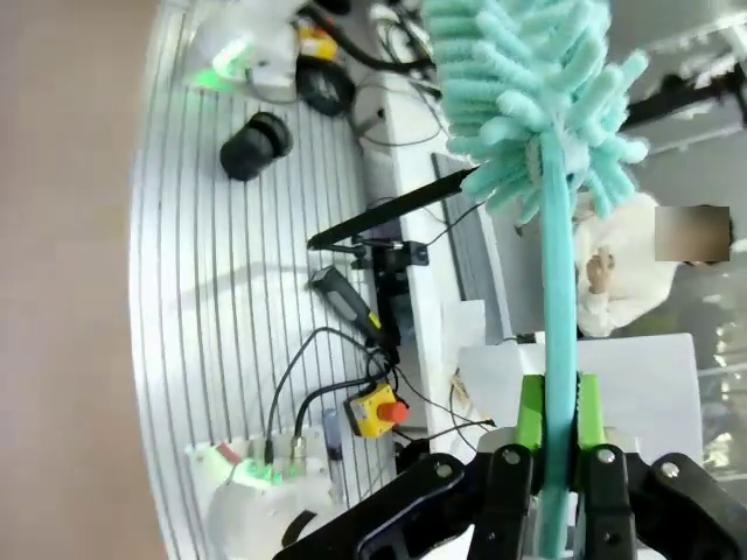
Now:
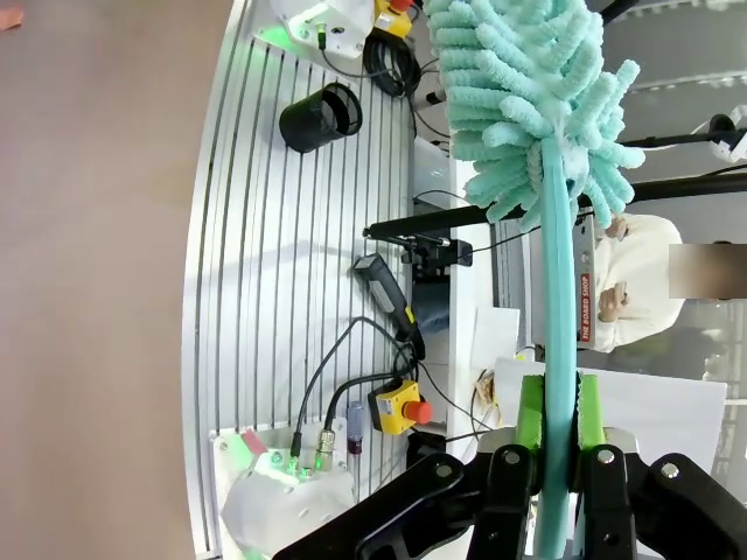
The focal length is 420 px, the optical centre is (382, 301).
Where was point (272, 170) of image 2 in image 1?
[218, 202]
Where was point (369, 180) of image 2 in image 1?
[316, 198]
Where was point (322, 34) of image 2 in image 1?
[248, 69]
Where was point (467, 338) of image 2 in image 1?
[441, 336]
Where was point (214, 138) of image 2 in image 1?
[158, 180]
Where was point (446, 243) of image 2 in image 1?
[398, 246]
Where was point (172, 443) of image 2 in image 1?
[146, 458]
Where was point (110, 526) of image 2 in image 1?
[97, 538]
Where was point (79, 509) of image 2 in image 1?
[68, 522]
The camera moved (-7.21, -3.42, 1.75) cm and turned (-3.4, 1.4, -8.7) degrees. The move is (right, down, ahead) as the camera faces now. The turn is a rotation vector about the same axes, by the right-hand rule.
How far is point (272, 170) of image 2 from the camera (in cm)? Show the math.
Same point in image 1: (218, 202)
Lens distortion: too large to triangulate
Estimated depth ≈ 49.5 cm
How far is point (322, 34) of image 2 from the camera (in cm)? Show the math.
Same point in image 1: (248, 69)
Lens distortion: too large to triangulate
Estimated depth ≈ 54.2 cm
